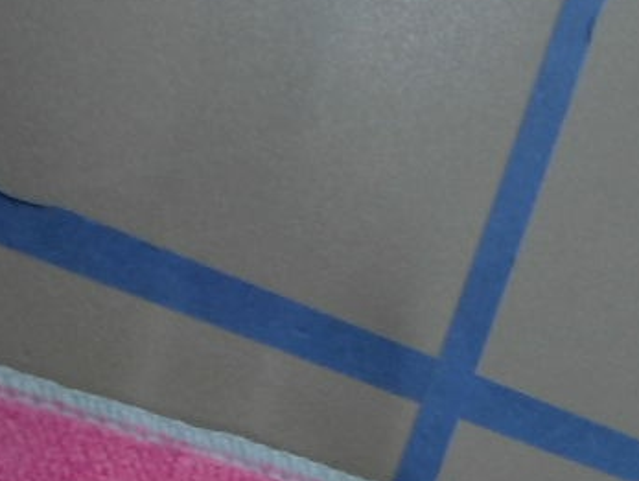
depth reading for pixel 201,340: 160mm
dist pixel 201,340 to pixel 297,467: 32mm
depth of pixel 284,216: 167mm
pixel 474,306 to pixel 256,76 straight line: 67mm
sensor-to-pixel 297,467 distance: 166mm
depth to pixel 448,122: 181mm
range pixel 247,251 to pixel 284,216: 10mm
